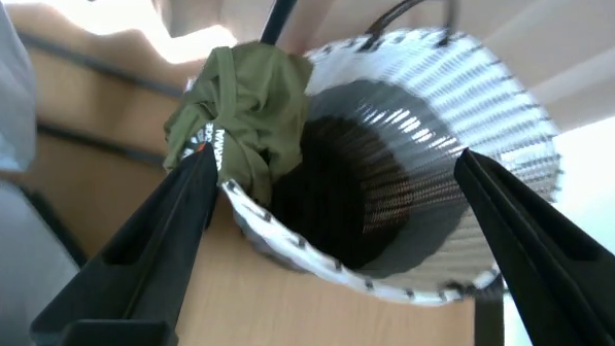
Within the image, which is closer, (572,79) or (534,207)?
(534,207)

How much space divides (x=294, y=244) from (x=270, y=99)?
138 millimetres

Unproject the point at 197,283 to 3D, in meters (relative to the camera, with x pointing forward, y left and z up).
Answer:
(0.662, 0.219, -0.221)

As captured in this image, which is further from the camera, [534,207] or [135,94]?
[135,94]

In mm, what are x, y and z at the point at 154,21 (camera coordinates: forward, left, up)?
(718, 329, 326)

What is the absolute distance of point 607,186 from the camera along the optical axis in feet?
2.282

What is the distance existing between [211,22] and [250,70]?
44.4 cm

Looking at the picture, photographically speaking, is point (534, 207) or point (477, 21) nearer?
point (534, 207)

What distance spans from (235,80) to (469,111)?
432mm

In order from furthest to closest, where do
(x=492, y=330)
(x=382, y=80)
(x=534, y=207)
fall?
1. (x=492, y=330)
2. (x=382, y=80)
3. (x=534, y=207)

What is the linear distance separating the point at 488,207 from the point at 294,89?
0.665ft

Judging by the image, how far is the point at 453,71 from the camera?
1.668 ft

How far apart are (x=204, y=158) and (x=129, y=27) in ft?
2.239

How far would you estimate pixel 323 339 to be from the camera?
0.720 m

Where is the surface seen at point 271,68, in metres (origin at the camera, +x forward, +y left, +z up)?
(0.288, 0.031, 0.090)

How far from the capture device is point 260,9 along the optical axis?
60.2 cm

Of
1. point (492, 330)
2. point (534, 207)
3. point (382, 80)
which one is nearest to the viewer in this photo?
point (534, 207)

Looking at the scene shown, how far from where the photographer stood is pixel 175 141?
34.3 centimetres

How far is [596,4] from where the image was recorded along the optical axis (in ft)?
1.685

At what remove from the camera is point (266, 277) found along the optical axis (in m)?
0.703

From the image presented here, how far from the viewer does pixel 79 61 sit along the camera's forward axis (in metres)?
0.669

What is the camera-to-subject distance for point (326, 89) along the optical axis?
54.1 cm

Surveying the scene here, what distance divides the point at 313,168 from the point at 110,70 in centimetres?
47.4
